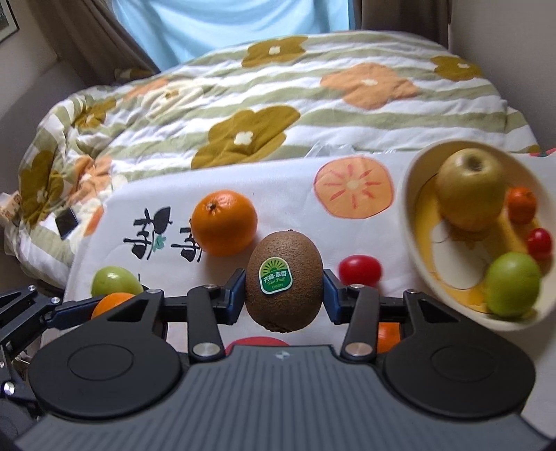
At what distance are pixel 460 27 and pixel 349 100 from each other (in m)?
0.909

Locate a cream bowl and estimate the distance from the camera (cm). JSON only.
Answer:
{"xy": [410, 194], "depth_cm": 21.0}

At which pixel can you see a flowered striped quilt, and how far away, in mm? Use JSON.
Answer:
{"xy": [312, 97], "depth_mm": 667}

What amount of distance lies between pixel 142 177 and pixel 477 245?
2.464ft

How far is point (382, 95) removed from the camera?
63.4cm

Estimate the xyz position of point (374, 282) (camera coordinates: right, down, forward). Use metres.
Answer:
(0.072, 0.053, 0.187)

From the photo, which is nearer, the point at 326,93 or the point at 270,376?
the point at 270,376

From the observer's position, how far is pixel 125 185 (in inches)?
13.58

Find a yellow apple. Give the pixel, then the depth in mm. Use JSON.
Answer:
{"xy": [469, 194], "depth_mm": 168}

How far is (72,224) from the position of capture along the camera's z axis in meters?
0.614

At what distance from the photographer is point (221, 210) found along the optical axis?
213 mm

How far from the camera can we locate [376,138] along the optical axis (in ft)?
1.796

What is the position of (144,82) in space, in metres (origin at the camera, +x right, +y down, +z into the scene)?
(-0.678, -0.657, 1.033)

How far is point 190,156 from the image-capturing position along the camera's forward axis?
26.03 inches

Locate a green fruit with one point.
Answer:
[512,284]

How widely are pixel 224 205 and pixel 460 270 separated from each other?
0.697 feet

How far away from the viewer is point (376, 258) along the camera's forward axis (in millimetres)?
210

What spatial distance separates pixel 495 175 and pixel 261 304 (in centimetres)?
20.5

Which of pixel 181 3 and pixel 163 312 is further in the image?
pixel 181 3

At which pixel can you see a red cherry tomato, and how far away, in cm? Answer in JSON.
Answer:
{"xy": [359, 271], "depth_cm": 18.6}

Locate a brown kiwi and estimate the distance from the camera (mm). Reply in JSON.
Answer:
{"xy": [283, 250], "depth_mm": 132}

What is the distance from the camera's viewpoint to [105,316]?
0.064 m

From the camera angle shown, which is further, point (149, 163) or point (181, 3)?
point (181, 3)
